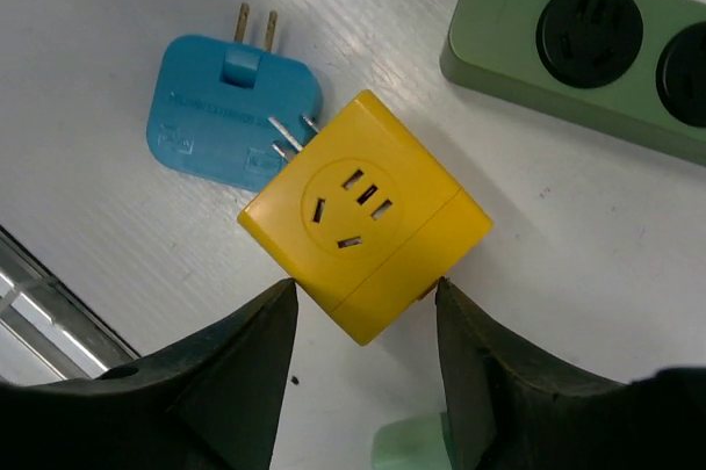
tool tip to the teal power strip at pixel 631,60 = 4.9 in.
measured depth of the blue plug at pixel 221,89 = 7.2 in.
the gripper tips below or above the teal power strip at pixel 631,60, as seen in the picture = Below.
